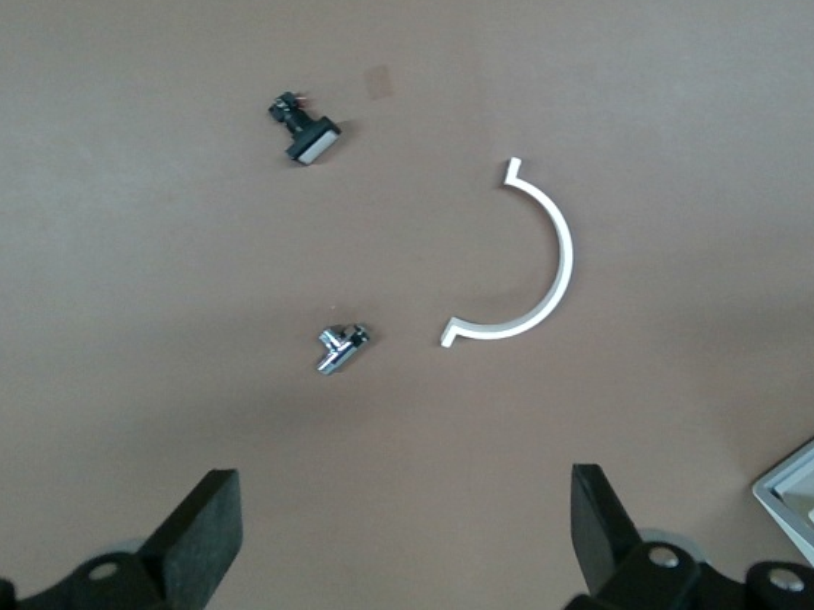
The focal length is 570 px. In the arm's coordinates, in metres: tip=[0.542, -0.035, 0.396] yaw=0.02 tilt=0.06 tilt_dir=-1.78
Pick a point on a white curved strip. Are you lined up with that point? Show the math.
White curved strip: at (487, 332)
Spot straight below the gripper: (439, 270)
Offset right in the picture ≈ 0.046 m
Offset up in the picture ≈ -0.061 m
Picture right, in the arm's axes = (cos(yaw), sin(yaw)) = (cos(0.02), sin(0.02)) = (1.000, 0.020)
Picture up, in the arm's axes = (-sin(yaw), cos(yaw)) = (-0.020, 1.000)
Move = offset right × picture right + offset up × picture up = 0.046 × (1.000, 0.020) + (-0.061) × (-0.020, 1.000) = (0.047, -0.060) m
Goal = tip + move = (0.542, -0.035) + (0.047, -0.060) = (0.589, -0.095) m
Length of the move = √(0.047² + (-0.060)²) = 0.076 m
Lined up (within 0.02 m)? 0.076 ≥ 0.02, so no
